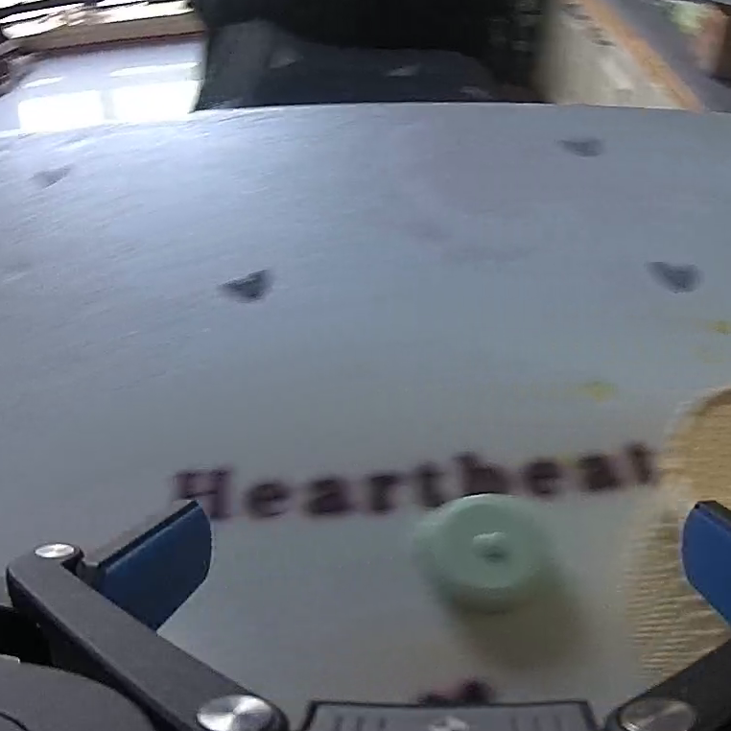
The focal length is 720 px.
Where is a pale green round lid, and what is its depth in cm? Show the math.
Location: (483, 547)
Endpoints: (427, 574), (543, 532)
Size in pixels = √((543 − 427)² + (574 − 532)²) = 123 px
Real size ≈ 4.9 cm
Depth = focal length × real size / size in pixels = 720 × 4.9 / 123 = 28.7 cm
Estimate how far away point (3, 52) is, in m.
2.10
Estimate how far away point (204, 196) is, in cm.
44.2
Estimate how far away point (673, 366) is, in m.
0.37
